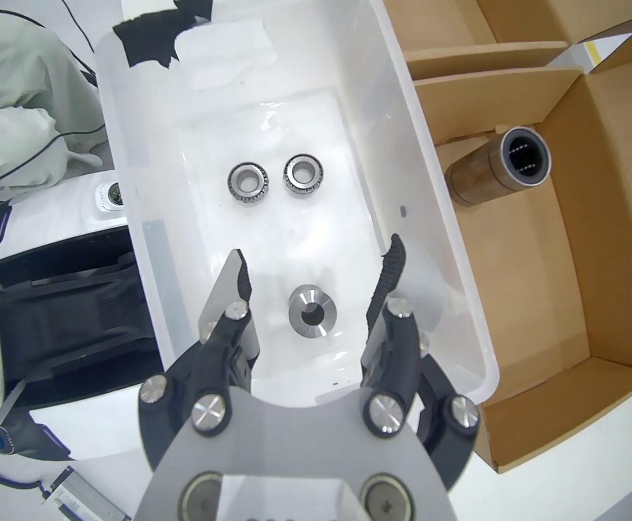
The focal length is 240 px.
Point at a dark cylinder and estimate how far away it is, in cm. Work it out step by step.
Position in the image: (514, 162)
Opposite edges: (489, 141), (507, 194)
Apparent span = √((507 − 489)² + (194 − 141)²) = 56 px
Actual span ≈ 4.7 cm
Depth = focal length × actual span ÷ apparent span = 240 × 4.7 ÷ 56 = 20.1 cm
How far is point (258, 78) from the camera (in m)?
0.208
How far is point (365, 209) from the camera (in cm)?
23.8
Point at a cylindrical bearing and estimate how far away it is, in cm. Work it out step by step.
Position in the image: (249, 181)
Opposite edges: (227, 182), (268, 182)
Apparent span = 268 − 227 = 41 px
Actual span ≈ 3.7 cm
Depth = focal length × actual span ÷ apparent span = 240 × 3.7 ÷ 41 = 21.7 cm
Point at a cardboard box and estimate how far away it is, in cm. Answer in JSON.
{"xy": [549, 252], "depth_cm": 24.2}
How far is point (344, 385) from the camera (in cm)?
23.0
